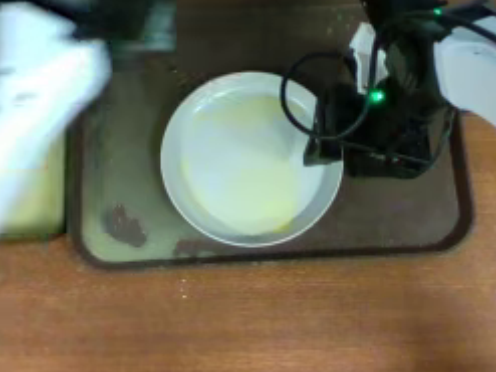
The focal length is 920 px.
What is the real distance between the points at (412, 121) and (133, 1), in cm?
38.2
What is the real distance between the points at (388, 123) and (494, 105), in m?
0.188
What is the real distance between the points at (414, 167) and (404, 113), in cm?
9.7
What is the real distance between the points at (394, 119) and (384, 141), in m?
0.032
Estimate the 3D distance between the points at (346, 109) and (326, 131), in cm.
2.7
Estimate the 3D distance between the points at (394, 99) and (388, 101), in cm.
0.8
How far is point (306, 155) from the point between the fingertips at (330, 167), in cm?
3.3
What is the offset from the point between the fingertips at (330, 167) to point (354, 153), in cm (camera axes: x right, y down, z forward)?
1.4, -2.1, -8.0
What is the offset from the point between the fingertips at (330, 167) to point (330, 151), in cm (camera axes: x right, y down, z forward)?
-0.8, -2.3, -8.4
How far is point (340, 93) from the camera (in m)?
0.843
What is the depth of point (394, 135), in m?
0.812
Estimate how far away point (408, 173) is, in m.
0.860
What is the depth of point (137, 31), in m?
0.505
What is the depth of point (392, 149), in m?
0.833
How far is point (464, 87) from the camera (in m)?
0.655
